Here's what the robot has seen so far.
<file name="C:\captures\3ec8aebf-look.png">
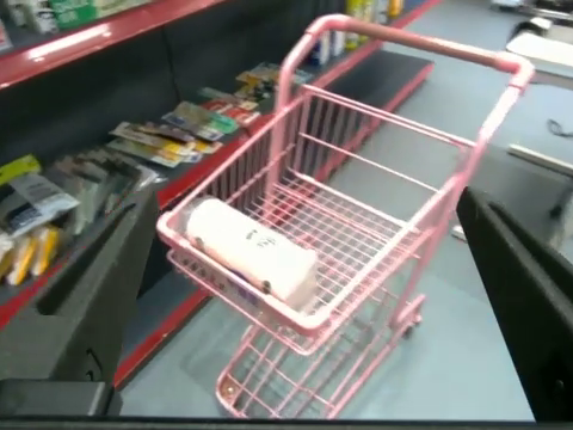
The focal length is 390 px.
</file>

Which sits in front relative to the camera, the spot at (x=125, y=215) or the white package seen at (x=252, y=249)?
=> The spot at (x=125, y=215).
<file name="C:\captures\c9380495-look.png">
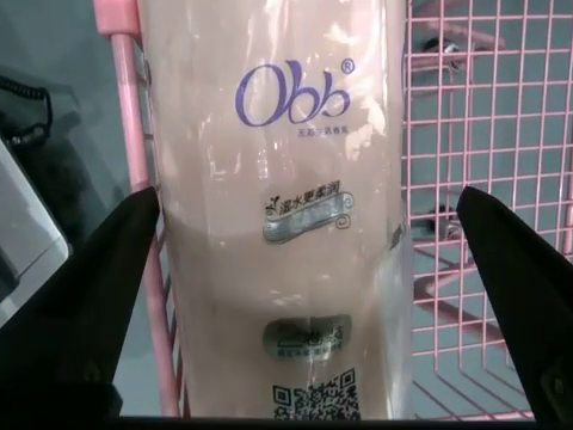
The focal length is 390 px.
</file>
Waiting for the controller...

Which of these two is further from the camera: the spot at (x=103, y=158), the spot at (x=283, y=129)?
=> The spot at (x=103, y=158).
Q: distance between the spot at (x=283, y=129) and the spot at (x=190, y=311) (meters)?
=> 0.07 meters.
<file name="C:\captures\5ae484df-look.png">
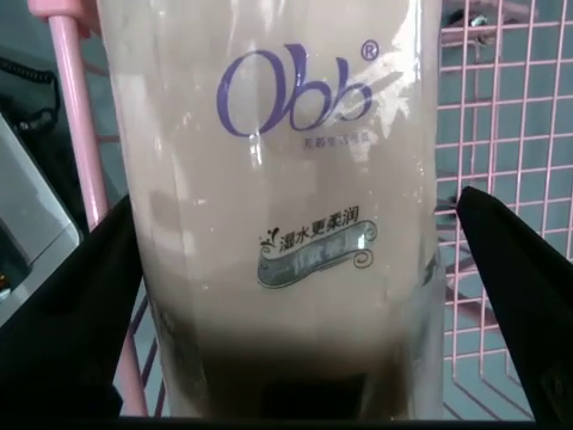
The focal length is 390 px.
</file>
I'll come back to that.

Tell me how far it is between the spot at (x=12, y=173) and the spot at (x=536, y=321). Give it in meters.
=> 0.65 meters.
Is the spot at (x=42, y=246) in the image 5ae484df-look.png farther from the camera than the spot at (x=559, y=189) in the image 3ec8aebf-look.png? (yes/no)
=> No.
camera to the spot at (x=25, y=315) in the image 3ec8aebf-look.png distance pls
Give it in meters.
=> 0.08 meters.
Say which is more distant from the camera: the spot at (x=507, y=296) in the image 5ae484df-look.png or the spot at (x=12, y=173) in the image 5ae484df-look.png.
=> The spot at (x=12, y=173) in the image 5ae484df-look.png.
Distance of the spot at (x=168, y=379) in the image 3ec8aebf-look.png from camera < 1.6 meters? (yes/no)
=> Yes.
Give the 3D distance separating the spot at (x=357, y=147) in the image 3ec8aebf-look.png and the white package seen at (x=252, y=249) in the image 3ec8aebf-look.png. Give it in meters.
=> 1.41 meters.
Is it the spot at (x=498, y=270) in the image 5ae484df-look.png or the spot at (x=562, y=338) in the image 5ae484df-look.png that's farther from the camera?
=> The spot at (x=498, y=270) in the image 5ae484df-look.png.
